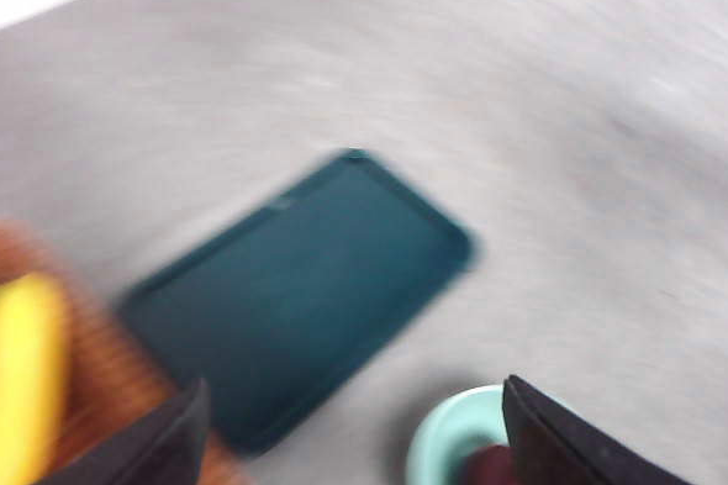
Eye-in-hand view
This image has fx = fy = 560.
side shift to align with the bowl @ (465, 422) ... right by 71 mm
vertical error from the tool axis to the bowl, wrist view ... down by 164 mm
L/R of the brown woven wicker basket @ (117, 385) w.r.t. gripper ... left
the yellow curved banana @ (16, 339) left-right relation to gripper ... left
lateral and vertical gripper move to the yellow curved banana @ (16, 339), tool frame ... left by 207 mm, down by 93 mm
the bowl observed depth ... 378 mm
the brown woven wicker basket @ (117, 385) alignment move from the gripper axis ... left by 150 mm, down by 123 mm
